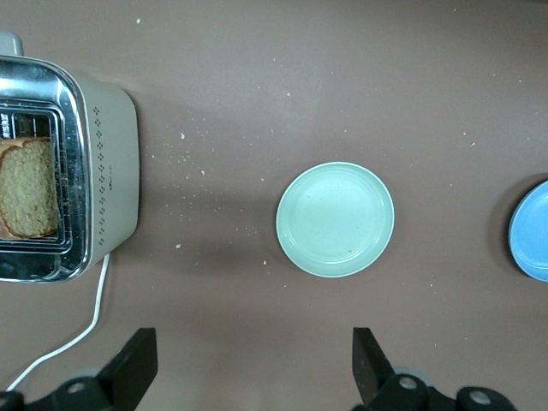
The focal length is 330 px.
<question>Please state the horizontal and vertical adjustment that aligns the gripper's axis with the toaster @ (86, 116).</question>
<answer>20cm left, then 15cm up</answer>
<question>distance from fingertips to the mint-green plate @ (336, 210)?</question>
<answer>42cm</answer>
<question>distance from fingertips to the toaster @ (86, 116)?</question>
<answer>32cm</answer>
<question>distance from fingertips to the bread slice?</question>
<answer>32cm</answer>
